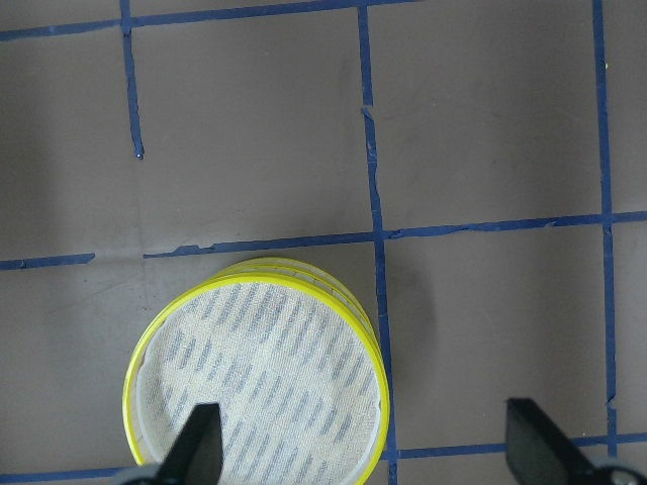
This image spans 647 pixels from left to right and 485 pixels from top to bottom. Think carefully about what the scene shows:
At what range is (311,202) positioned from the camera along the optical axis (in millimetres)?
490

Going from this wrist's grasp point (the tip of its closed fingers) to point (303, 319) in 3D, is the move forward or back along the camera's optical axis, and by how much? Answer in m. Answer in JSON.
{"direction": "forward", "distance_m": 0.251}

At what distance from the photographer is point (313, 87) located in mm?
481

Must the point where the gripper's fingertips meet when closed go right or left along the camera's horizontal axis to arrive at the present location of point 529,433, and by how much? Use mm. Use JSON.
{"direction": "right", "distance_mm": 44}

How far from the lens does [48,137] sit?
1.614 feet

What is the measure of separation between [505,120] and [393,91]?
0.118 metres

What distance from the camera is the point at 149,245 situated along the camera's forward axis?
0.499 m

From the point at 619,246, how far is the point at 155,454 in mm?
493

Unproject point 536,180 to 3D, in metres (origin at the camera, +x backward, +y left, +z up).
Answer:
(-0.483, -0.216, 0.064)

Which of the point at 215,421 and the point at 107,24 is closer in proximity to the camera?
the point at 215,421

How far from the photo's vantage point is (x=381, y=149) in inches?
19.07

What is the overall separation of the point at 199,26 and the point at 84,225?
0.788ft

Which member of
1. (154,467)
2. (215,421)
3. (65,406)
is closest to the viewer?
(215,421)

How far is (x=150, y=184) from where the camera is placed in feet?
1.619

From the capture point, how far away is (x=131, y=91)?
19.13 inches

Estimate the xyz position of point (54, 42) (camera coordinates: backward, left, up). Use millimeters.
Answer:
(-483, 281, 207)

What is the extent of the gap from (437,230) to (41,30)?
1.505 feet

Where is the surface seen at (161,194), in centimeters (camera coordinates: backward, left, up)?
(-49.4, 17.3, 5.0)

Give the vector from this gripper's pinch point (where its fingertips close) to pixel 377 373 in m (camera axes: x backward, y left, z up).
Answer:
(-0.215, -0.030, -0.047)

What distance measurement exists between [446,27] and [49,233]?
466mm

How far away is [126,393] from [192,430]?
0.310 m

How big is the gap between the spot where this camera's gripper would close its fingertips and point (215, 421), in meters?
0.049

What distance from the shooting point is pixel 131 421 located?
0.399 m

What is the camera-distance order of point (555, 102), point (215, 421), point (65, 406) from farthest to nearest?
1. point (65, 406)
2. point (555, 102)
3. point (215, 421)

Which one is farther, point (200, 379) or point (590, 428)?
point (590, 428)

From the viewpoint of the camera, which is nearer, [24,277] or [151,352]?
[151,352]

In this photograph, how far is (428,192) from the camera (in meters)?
0.487
